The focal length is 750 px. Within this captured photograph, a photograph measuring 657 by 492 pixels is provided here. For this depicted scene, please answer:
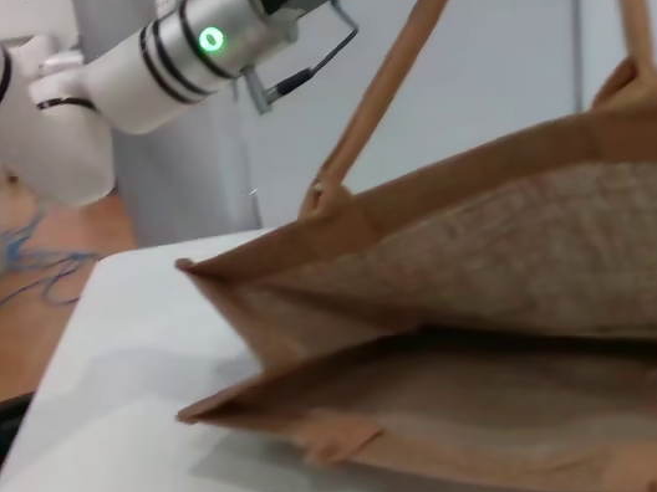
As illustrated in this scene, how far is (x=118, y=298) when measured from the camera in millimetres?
733

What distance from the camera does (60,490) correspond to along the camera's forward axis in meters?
0.459

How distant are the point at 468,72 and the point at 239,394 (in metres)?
0.570

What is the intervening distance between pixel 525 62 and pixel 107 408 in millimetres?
628

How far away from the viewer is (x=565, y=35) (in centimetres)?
89.5

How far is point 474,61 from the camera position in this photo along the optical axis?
89.1 cm

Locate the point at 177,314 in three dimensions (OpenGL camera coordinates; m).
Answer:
(-0.135, -0.062, -0.678)

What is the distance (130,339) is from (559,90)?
593 millimetres

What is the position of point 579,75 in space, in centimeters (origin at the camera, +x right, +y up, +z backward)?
(30.5, 20.8, -91.3)

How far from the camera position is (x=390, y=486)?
413 millimetres

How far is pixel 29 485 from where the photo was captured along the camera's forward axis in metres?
0.469

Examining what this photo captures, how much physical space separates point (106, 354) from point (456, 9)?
54.5cm

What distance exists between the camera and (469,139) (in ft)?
3.035

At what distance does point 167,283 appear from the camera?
753 millimetres

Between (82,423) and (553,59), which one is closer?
(82,423)

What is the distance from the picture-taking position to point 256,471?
447 mm

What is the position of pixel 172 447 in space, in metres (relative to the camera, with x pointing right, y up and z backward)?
(-0.099, -0.128, -0.484)

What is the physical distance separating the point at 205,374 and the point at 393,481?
0.200 m
